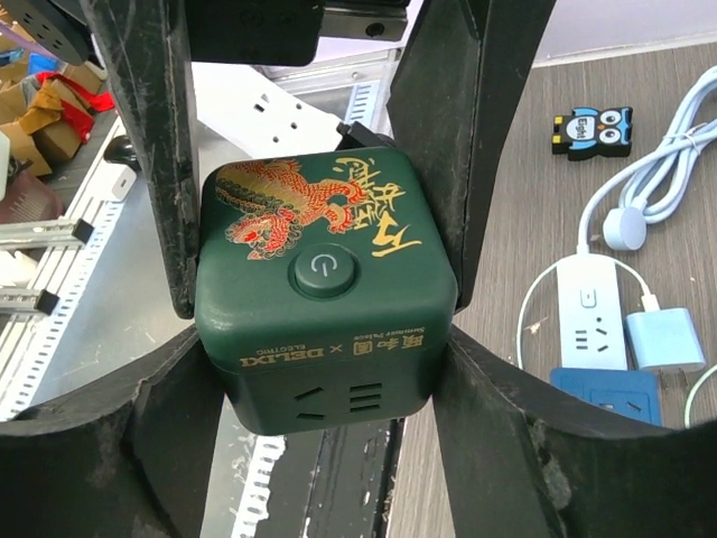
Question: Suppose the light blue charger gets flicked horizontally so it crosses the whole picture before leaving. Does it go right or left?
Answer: Left.

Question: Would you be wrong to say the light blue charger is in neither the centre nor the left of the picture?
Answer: No.

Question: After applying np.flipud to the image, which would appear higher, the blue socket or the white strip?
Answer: The blue socket.

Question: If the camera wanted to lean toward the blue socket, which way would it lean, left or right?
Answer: Right.

